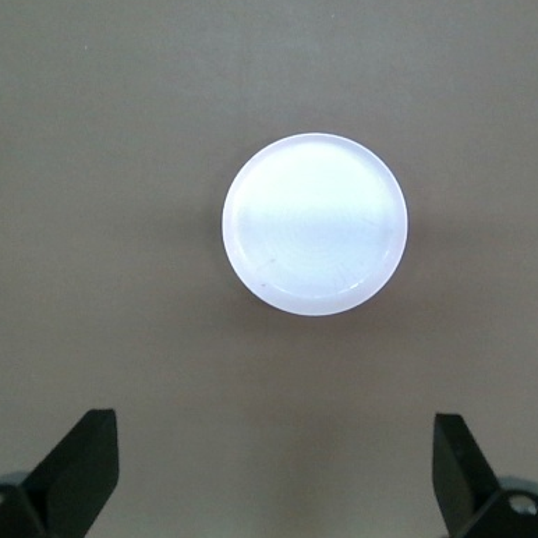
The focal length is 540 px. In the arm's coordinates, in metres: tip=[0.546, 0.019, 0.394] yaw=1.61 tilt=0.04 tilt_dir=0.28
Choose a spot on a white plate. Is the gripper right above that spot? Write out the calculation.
White plate: at (314, 212)
Spot straight below the gripper: (297, 228)
Gap right in the image ≈ 0.017 m
Gap up in the image ≈ 0.016 m
Image right, in the arm's axes = (cos(yaw), sin(yaw)) = (cos(1.61), sin(1.61)) = (-0.039, 0.999)
Image up, in the arm's axes = (-sin(yaw), cos(yaw)) = (-0.999, -0.039)
Move = gap right × image right + gap up × image up = 0.017 × (-0.039, 0.999) + 0.016 × (-0.999, -0.039) = (-0.017, 0.016) m
Goal = tip + move = (0.546, 0.019) + (-0.017, 0.016) = (0.529, 0.035) m
Length of the move = √((-0.017)² + 0.016²) = 0.023 m
Lined up (within 0.02 m)? 0.023 ≥ 0.02, so no
